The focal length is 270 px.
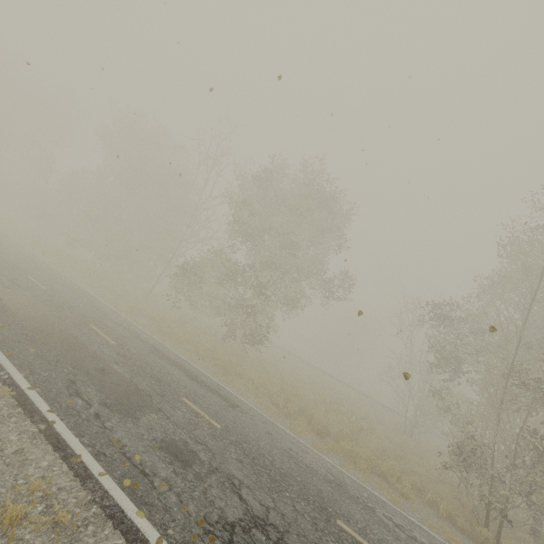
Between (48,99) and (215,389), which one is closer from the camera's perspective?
(215,389)

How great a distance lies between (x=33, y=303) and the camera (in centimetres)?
959

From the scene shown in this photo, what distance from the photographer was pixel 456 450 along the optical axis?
463 inches

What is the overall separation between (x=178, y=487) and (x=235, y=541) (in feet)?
4.15

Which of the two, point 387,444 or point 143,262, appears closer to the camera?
point 387,444

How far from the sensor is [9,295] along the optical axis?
9.25m

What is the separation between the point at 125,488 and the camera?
4.34m

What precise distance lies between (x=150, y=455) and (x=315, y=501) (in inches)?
160

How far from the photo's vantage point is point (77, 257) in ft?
89.3

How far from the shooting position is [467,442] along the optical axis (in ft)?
38.8

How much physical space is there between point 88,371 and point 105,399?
4.17 ft

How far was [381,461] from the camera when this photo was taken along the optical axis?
41.5 ft

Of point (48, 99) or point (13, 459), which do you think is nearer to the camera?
point (13, 459)

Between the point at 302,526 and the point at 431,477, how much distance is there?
13378 millimetres

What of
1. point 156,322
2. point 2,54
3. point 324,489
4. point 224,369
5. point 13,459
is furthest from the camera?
point 2,54

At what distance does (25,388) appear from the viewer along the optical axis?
17.7ft

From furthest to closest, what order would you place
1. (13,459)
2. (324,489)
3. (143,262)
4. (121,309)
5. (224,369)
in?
1. (143,262)
2. (121,309)
3. (224,369)
4. (324,489)
5. (13,459)

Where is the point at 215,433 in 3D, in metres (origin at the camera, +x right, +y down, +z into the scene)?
(-1.48, 4.25, 7.14)

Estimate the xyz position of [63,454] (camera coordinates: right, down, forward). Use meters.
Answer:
(-3.44, 3.00, 4.48)

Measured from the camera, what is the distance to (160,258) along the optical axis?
27.8 m

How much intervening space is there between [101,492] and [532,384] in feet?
51.0

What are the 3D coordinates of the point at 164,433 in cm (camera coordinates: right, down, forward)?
(-242, 362, 612)
